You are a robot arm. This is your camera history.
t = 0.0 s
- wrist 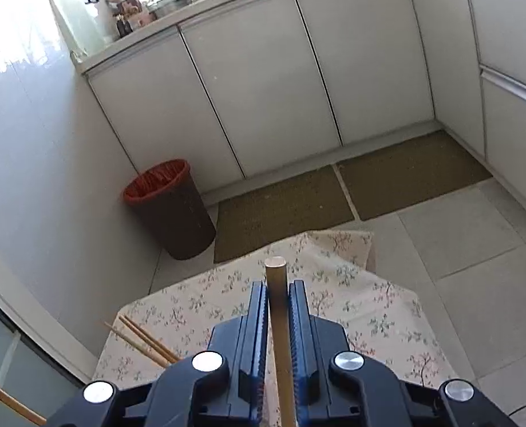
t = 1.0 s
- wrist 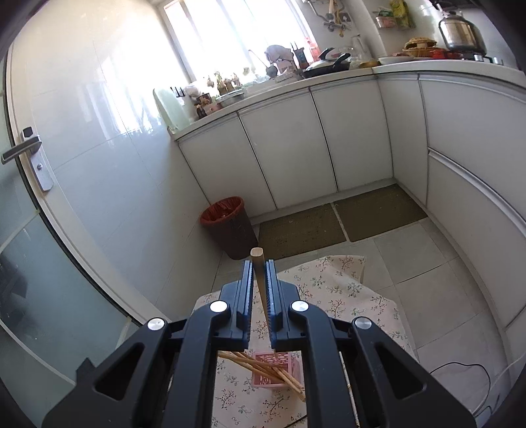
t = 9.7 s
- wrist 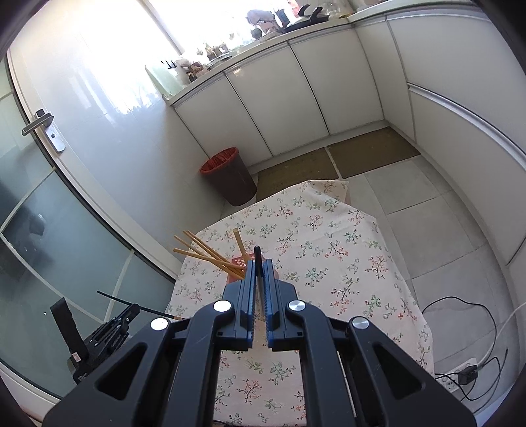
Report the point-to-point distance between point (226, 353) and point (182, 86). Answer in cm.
About 160.2 cm
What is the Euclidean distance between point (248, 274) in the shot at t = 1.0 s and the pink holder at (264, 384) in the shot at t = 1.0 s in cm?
About 33.7 cm
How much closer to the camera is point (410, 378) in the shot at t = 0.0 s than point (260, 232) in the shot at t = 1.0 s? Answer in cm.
90.7 cm
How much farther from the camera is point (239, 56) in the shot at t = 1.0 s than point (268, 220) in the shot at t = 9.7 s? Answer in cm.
66.0 cm
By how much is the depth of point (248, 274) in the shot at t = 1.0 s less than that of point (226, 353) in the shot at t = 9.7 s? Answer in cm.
27.0 cm
